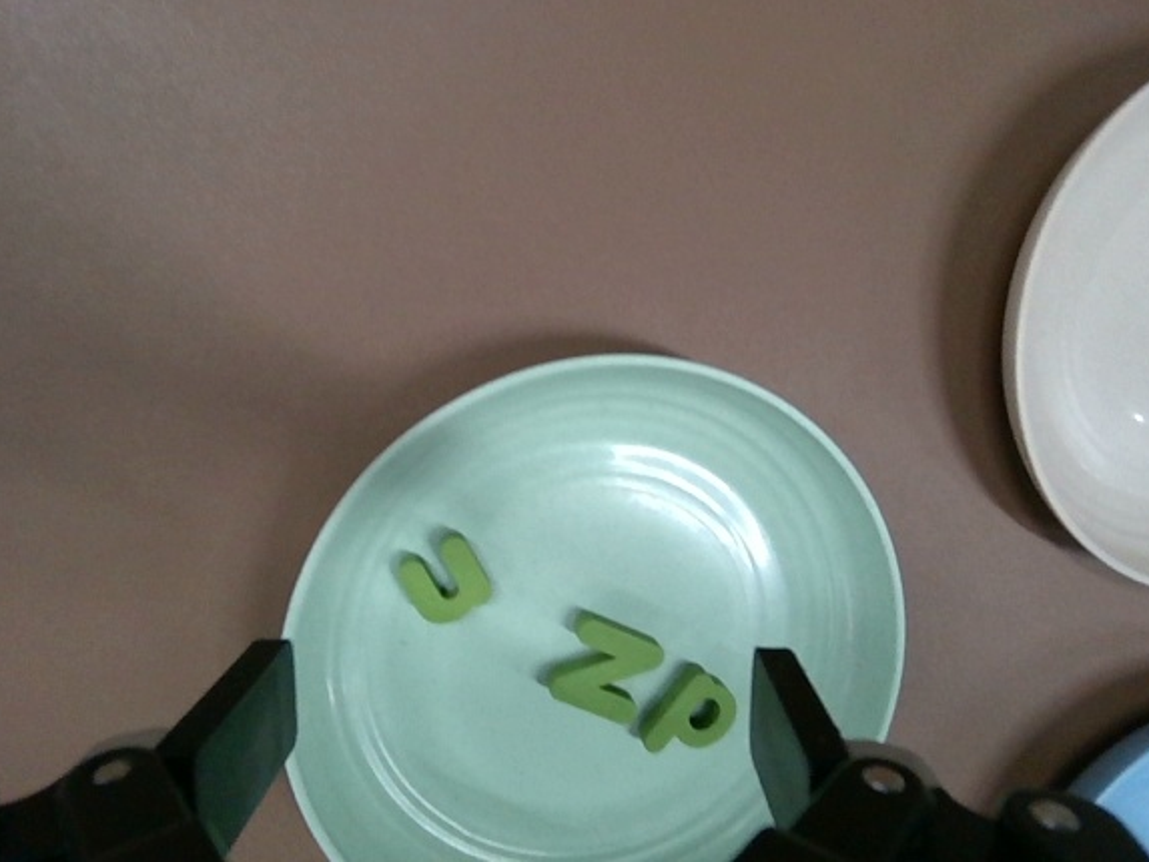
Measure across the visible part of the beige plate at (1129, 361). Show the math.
Actual span ≈ 15.2 cm
Edges: (1104, 121), (1104, 564)
Apparent span = 564 - 121 = 443 px
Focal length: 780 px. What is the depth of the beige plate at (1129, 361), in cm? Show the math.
Distance = focal length × actual span / apparent span = 780 × 15.2 / 443 = 26.8 cm
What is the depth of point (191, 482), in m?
0.232
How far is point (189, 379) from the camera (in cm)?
22.8
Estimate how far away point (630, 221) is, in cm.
25.0
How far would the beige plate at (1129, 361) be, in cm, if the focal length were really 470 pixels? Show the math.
Distance = focal length × actual span / apparent span = 470 × 15.2 / 443 = 16.1 cm
